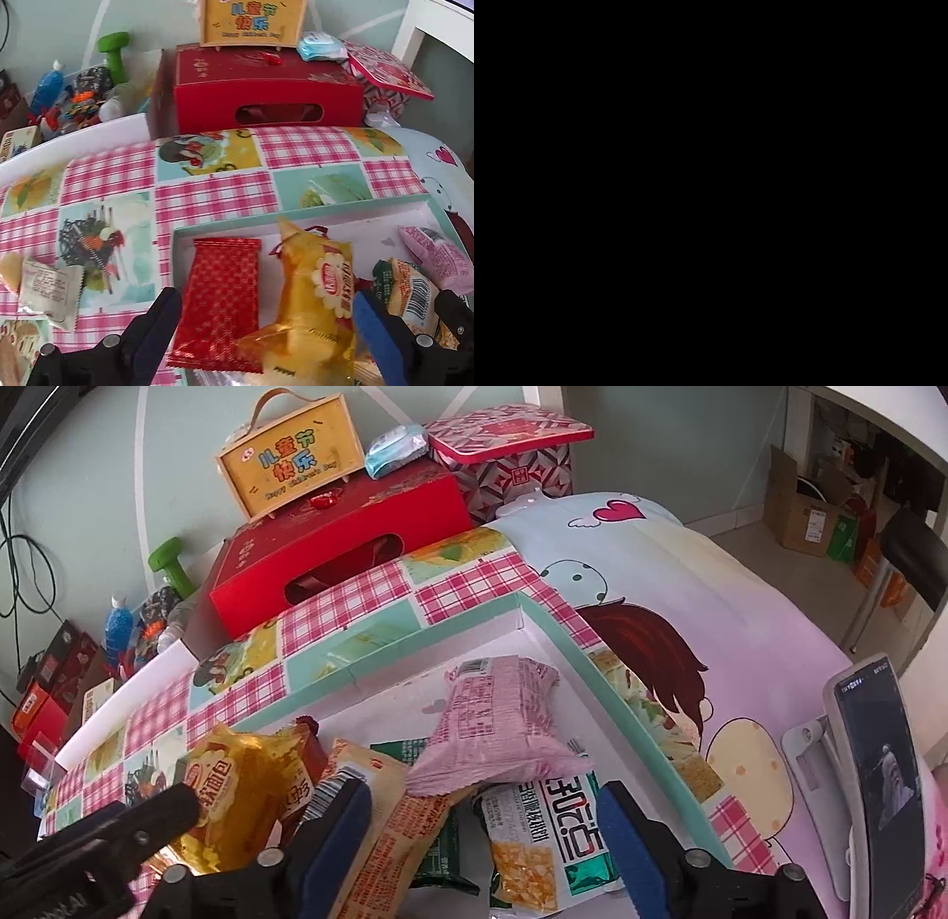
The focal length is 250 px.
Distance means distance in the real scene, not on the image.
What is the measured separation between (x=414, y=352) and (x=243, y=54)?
1.638ft

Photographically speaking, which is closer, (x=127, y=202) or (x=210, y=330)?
(x=210, y=330)

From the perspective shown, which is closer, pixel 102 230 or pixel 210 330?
pixel 210 330

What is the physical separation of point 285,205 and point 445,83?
3.100ft

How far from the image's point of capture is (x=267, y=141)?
0.969 ft

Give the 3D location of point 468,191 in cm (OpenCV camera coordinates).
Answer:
(37.6, -1.9, 27.0)

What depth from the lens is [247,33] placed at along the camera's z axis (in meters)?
0.42

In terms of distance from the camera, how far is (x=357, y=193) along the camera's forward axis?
26.1cm

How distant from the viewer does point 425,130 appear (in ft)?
2.70

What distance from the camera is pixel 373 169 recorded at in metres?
0.28

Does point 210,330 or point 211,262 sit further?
point 211,262

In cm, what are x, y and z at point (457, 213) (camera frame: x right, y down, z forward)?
(30.2, 1.7, 23.7)

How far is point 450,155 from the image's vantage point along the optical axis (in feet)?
1.07

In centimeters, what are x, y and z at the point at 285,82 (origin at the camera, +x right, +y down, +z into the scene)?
(7.1, -17.8, 36.0)

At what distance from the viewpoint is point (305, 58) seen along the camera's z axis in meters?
0.42

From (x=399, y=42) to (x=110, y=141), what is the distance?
69.2cm

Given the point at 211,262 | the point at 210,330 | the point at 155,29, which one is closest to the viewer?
the point at 210,330

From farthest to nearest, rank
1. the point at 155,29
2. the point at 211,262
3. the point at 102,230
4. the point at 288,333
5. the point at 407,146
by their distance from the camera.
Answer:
1. the point at 155,29
2. the point at 407,146
3. the point at 102,230
4. the point at 211,262
5. the point at 288,333

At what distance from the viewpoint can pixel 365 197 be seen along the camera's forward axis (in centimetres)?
26.1

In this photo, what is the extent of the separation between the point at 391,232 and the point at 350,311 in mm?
156

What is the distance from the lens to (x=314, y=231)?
0.657 ft

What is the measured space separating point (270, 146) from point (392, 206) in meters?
0.16

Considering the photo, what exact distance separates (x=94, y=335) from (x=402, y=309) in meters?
0.25
